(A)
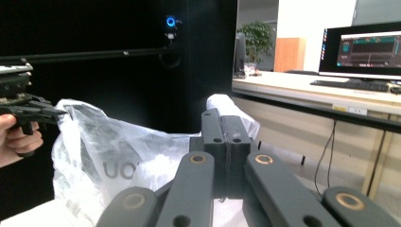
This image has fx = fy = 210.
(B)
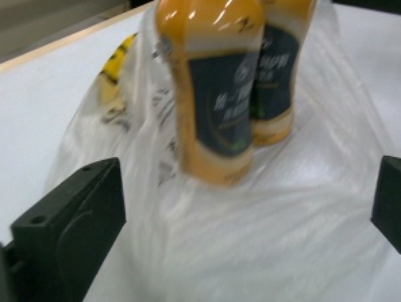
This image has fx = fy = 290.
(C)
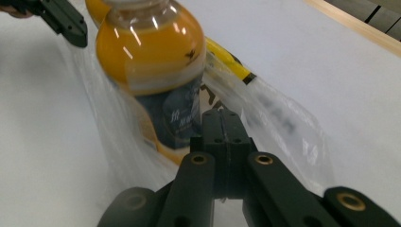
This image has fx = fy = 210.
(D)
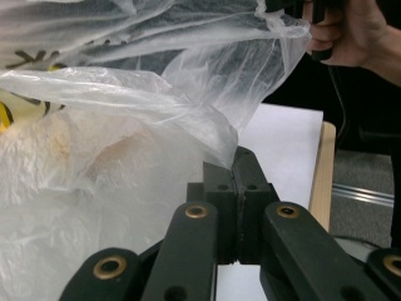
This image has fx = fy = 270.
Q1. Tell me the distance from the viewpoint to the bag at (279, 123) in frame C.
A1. 0.22 m.

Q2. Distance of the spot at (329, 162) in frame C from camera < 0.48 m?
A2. Yep.

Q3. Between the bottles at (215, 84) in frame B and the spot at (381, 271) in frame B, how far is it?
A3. 0.15 m.

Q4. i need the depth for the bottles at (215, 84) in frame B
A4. 0.16 m.

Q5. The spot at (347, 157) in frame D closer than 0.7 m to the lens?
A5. Nope.

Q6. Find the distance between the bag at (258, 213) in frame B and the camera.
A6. 0.21 m.

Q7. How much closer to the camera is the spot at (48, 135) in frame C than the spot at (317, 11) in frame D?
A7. 0.07 m.

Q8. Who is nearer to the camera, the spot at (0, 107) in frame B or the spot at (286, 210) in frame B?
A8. The spot at (286, 210) in frame B.

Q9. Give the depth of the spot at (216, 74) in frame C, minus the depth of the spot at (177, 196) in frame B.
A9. 0.04 m.

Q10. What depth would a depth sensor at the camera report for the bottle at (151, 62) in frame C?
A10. 0.10 m.

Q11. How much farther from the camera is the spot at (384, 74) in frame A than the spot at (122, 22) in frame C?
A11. 1.27 m.

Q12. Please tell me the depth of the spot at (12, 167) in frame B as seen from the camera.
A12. 0.26 m.

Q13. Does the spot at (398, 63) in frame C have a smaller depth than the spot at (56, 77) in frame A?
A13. Yep.

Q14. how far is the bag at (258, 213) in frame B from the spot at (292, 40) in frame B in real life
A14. 0.12 m.

